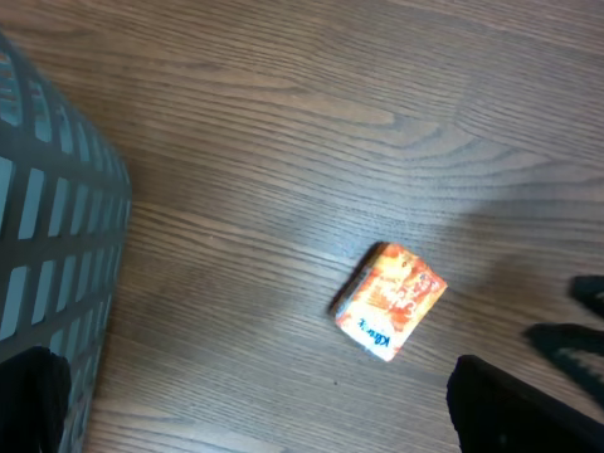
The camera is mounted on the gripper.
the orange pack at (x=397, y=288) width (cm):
5.6
